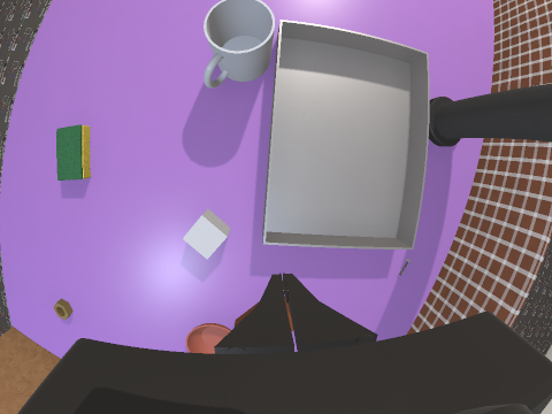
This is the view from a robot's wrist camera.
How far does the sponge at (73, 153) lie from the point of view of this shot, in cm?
33.2
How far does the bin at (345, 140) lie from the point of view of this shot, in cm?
38.8
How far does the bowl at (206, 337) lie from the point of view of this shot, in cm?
43.5
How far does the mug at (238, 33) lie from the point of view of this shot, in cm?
33.7
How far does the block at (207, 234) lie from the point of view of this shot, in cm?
35.6
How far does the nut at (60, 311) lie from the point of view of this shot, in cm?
40.1
